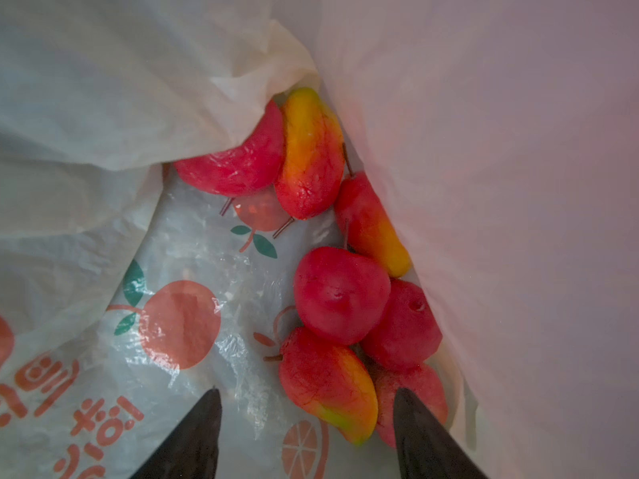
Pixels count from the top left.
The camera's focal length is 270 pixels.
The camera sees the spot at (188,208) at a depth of 15.6 centimeters.
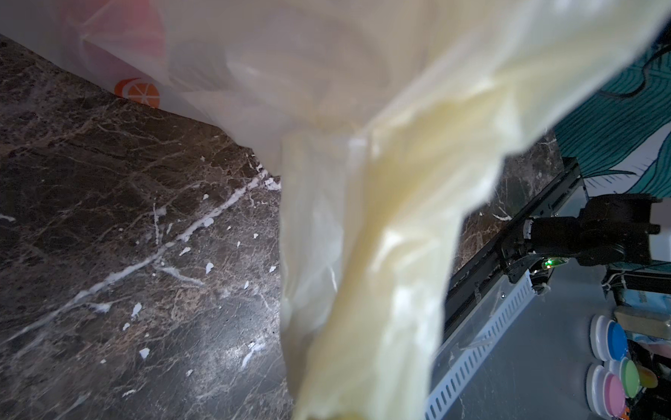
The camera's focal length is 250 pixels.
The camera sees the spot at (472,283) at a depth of 38.0 centimeters.
